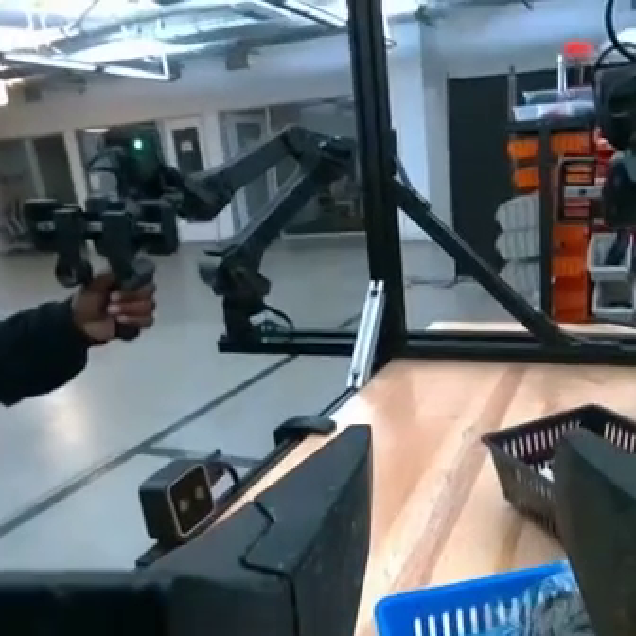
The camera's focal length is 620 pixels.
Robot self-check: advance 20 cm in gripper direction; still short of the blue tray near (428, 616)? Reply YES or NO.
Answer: NO
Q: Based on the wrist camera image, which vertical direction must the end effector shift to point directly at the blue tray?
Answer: In the wrist camera frame, the gripper points at the blue tray by going down.
